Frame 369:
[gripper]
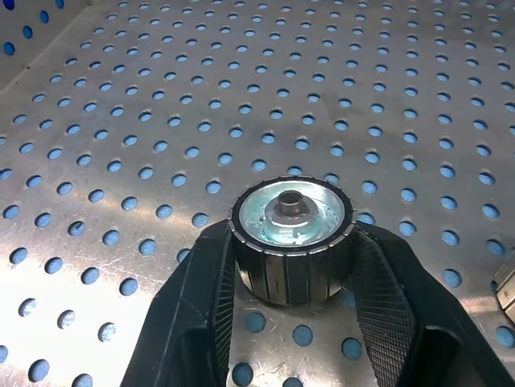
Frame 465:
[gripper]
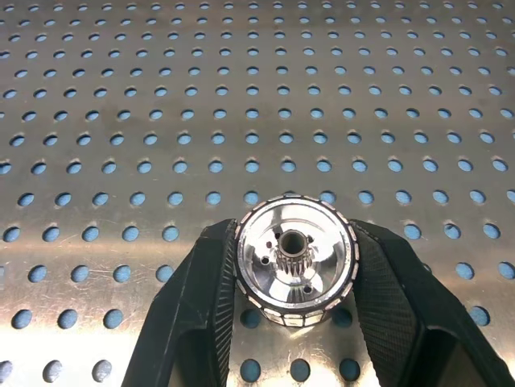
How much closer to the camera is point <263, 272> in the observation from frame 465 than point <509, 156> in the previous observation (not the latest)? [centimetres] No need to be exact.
5 cm.
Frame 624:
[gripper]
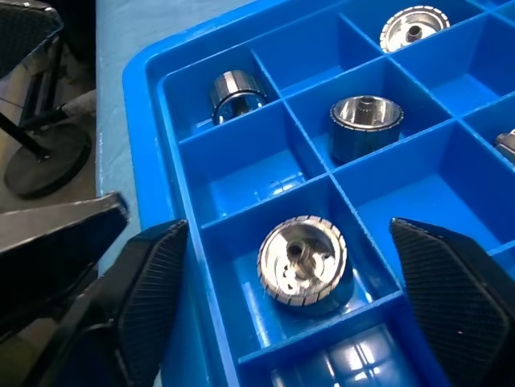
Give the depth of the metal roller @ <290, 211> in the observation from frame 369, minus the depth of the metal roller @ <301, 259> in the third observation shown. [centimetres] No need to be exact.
-3 cm.
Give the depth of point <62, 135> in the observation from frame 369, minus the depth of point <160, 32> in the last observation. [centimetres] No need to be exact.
-13 cm.
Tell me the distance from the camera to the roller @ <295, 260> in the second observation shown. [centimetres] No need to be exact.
9 cm.
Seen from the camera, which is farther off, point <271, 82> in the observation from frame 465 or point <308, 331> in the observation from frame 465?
Point <271, 82> in the observation from frame 465.
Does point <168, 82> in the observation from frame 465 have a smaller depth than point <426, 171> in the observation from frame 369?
No.
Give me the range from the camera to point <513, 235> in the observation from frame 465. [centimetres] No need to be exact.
13 cm.
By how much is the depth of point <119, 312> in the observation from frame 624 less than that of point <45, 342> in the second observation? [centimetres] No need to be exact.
5 cm.
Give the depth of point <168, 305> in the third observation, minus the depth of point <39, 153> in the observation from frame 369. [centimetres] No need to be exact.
-8 cm.
